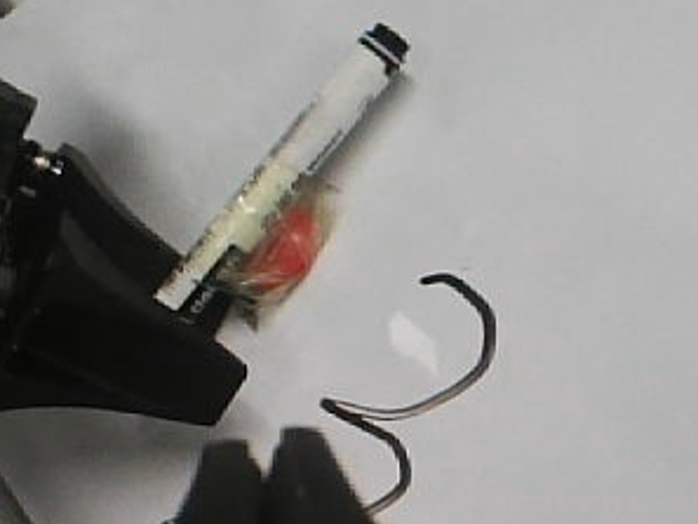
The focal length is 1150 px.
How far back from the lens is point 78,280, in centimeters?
approx. 28.8 centimeters

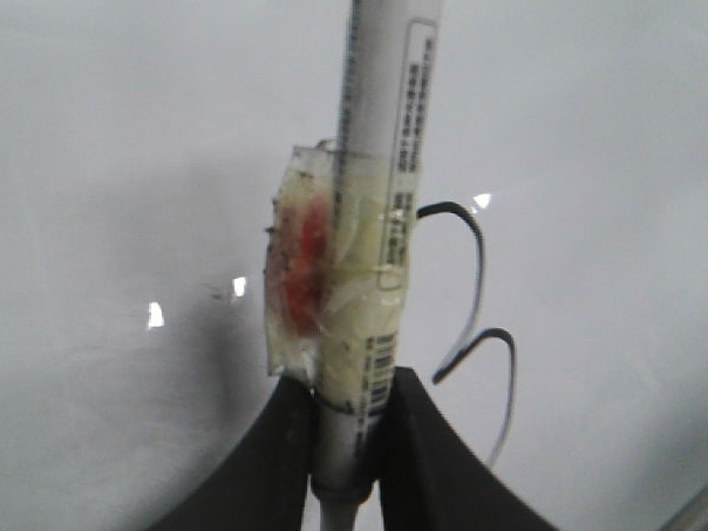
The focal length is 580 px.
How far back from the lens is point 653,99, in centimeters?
approx. 26.7 centimeters

